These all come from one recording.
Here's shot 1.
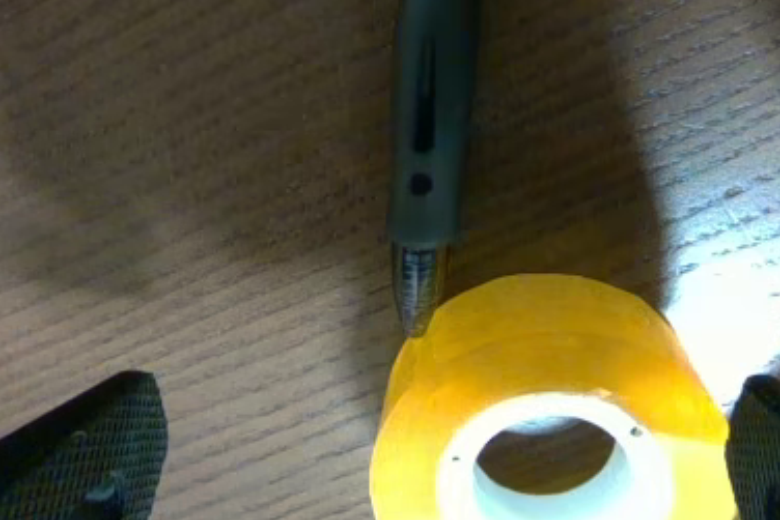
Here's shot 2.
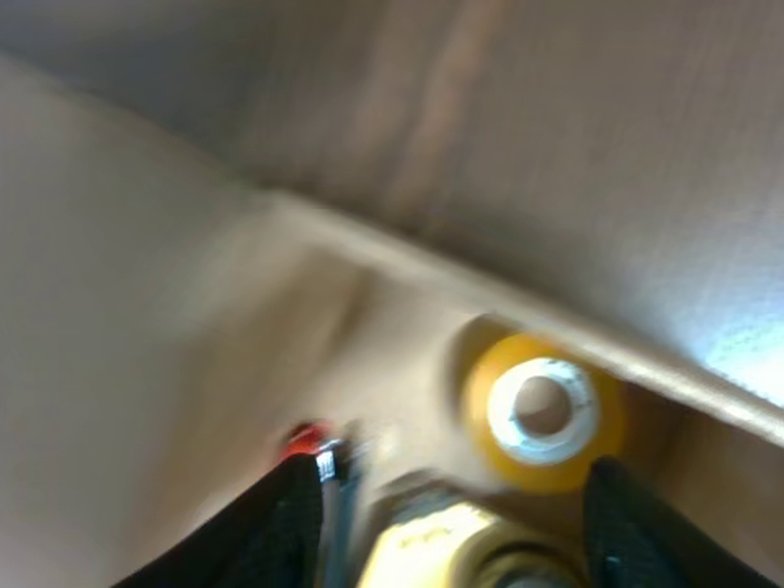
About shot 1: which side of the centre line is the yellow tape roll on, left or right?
Right
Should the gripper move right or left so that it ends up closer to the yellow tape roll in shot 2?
Right
